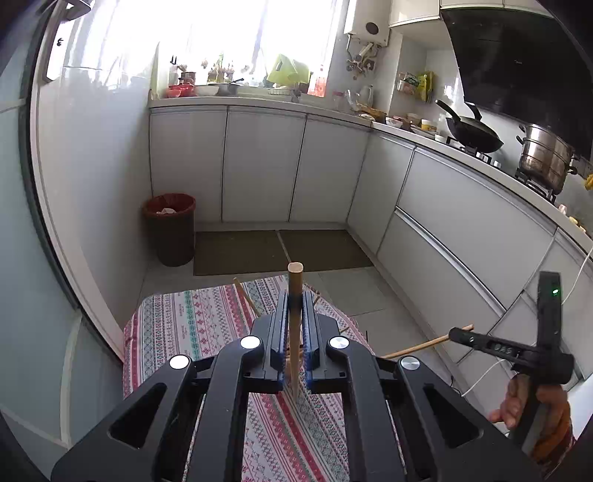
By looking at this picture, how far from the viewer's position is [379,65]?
131.3cm

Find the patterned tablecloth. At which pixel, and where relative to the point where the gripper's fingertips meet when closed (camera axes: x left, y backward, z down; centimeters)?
[178,326], offset (29.6, -36.1, 17.7)

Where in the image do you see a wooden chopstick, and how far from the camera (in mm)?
(295, 274), 113 mm

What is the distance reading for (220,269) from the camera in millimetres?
1074

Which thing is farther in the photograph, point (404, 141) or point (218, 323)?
point (404, 141)

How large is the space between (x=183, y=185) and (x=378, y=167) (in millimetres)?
1056

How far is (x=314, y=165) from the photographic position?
122.4cm

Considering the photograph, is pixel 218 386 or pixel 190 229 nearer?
pixel 218 386

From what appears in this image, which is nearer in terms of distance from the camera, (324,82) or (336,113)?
(336,113)

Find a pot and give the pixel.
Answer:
(543, 158)

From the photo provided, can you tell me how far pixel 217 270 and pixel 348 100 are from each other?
1.395m

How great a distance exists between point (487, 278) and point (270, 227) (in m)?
1.187

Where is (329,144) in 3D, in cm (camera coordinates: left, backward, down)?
(-18.0, -117.6, -53.8)

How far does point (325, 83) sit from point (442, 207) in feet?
4.227

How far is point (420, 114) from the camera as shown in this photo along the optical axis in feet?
4.388

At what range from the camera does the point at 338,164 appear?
1.262 metres

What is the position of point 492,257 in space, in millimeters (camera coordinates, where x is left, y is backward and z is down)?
(-663, -562, 50)

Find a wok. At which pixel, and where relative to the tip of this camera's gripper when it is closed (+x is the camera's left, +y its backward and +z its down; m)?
[471, 134], offset (-0.799, -0.597, -0.530)

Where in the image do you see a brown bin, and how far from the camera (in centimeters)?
(171,226), 89.4 centimeters

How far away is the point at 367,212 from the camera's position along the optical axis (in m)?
1.291

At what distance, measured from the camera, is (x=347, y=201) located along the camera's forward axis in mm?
1428

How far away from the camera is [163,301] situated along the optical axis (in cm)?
54.3
